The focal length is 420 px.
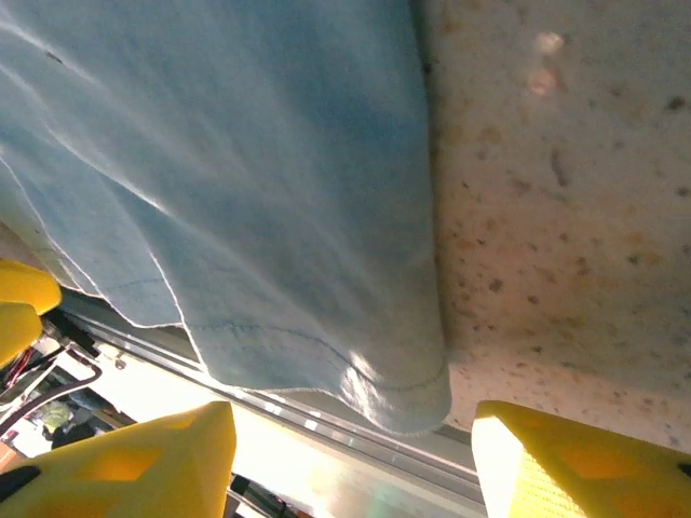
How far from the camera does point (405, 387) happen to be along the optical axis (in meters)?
0.09

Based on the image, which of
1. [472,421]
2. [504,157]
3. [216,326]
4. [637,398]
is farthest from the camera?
[472,421]

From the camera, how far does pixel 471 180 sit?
6.7cm

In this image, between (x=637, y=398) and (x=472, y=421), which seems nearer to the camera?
(x=637, y=398)

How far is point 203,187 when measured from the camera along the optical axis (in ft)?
0.28

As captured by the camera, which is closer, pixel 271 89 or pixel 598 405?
pixel 271 89

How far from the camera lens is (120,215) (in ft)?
0.39

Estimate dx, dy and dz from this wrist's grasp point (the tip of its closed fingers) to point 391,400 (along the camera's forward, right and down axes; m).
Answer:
(0.004, 0.009, -0.003)

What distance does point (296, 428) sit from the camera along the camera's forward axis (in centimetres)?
25.6

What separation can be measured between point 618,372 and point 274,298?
75mm

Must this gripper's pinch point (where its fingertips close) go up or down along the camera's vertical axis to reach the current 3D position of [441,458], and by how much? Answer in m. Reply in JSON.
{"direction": "down", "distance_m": 0.046}

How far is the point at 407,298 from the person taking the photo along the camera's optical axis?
8.2 centimetres

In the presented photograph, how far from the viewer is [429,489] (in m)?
0.22

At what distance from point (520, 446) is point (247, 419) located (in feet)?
0.87

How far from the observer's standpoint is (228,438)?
0.291ft

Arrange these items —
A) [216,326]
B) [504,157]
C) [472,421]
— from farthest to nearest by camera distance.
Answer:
1. [472,421]
2. [216,326]
3. [504,157]

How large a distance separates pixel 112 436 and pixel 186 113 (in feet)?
0.19

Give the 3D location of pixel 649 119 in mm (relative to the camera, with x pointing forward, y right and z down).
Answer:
(49, 36, -17)

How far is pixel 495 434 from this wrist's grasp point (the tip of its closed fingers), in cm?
3.0

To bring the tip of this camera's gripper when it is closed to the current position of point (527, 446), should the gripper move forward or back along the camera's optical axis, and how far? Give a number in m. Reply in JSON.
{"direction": "back", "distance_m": 0.025}

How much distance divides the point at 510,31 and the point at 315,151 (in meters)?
0.03

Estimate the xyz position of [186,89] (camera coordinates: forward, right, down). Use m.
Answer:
(0.070, -0.027, -0.029)

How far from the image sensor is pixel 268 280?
0.09 m

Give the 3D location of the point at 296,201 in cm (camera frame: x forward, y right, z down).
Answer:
(7.7, -0.9, -1.1)

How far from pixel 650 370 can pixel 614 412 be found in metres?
0.02

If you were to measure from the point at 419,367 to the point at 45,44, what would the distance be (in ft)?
0.31
